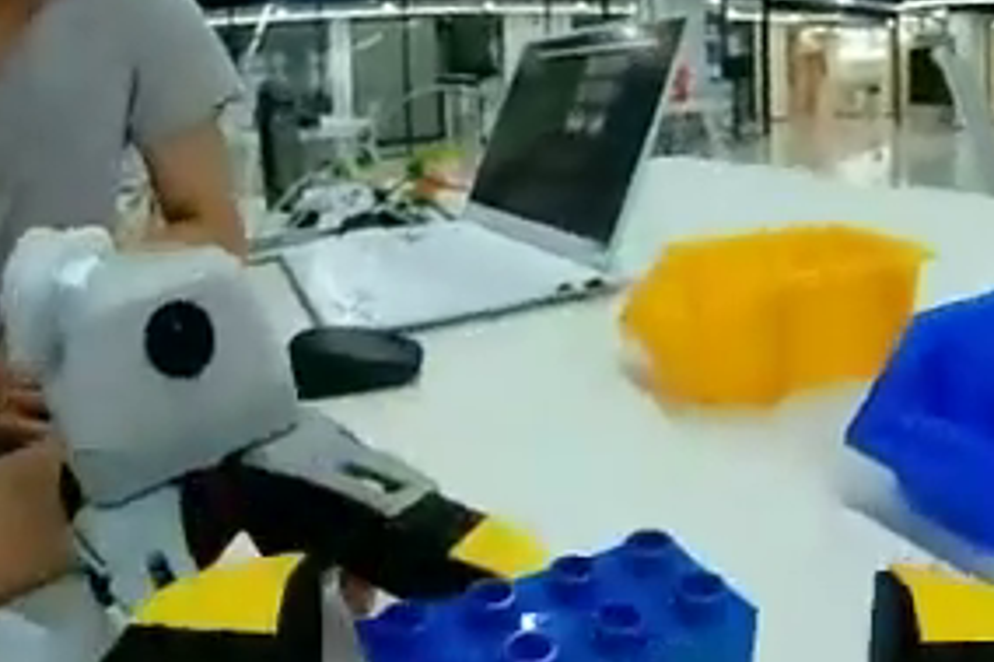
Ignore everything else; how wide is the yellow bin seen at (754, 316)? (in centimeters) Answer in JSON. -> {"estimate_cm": 17.8}
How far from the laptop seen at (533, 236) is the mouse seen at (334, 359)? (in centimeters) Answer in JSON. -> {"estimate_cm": 33.8}
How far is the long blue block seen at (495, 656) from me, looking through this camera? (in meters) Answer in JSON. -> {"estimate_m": 0.107}
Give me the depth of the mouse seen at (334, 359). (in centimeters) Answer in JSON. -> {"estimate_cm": 42.9}
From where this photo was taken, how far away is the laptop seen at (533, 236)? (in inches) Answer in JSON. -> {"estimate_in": 29.3}
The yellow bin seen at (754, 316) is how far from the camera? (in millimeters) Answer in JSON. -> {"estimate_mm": 390}
